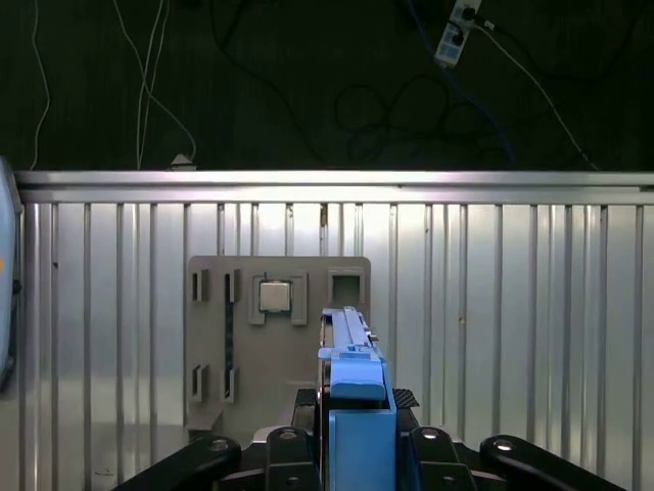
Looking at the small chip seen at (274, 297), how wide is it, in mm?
35 millimetres.

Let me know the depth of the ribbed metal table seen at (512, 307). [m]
0.460 metres.

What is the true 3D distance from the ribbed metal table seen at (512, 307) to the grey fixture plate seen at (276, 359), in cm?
27.5 centimetres.

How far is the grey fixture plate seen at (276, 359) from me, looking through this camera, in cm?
46.0 centimetres.

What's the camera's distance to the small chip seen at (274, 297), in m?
0.447 metres.

